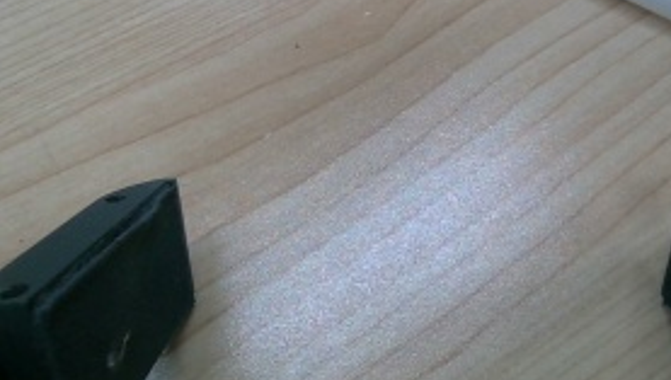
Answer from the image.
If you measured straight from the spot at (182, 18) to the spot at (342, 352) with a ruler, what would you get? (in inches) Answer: 3 in.
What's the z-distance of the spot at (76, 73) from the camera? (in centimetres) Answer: 13 cm.
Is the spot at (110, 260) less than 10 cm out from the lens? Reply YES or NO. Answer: YES.
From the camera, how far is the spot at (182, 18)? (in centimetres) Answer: 13 cm.
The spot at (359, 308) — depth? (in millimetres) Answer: 98 mm.
